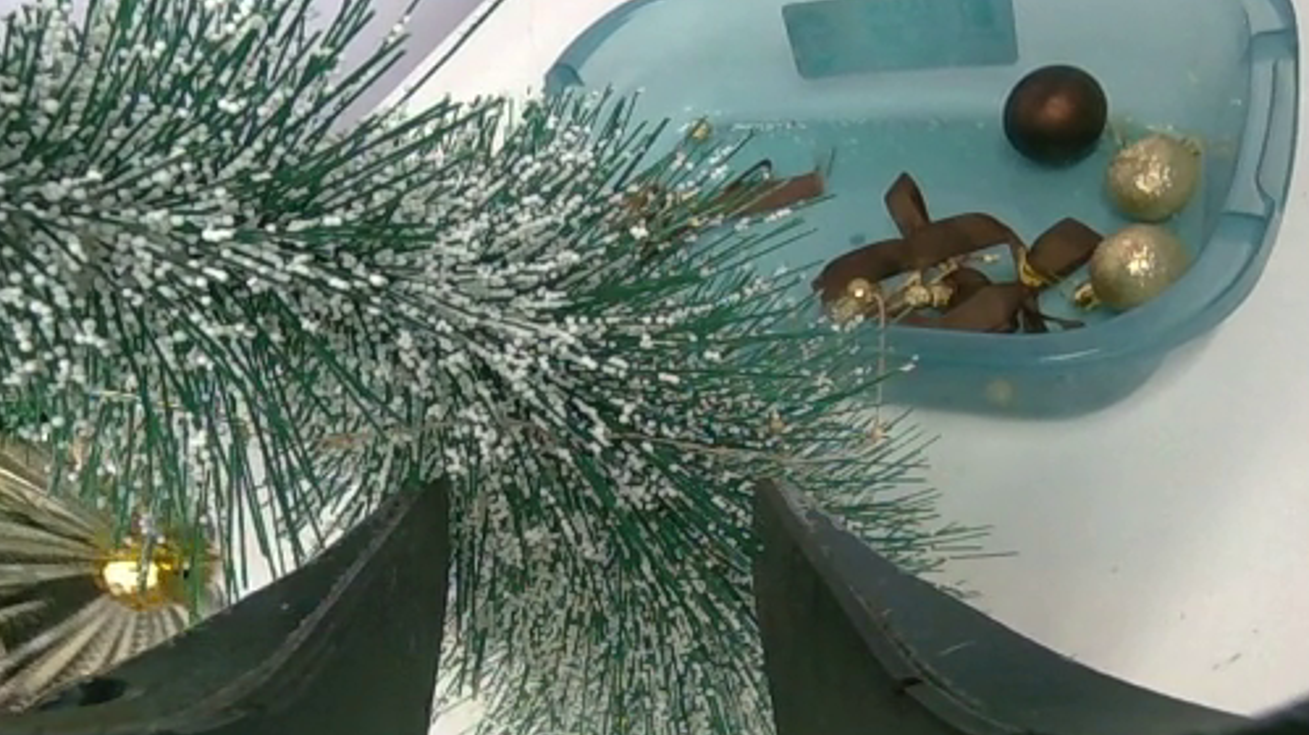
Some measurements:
From this vantage point, how far off is the dark brown ball? Use cm. Around 49.1 centimeters.
I want to know how far the tub at (1263, 145) is from the dark brown ball at (1055, 111). Use cm. Around 11.9 centimeters.
What width must the gripper clear to close on the dark brown ball? Use cm. Around 4.7 centimeters.
Camera distance of the tub? Use cm. Around 38.4 centimeters.
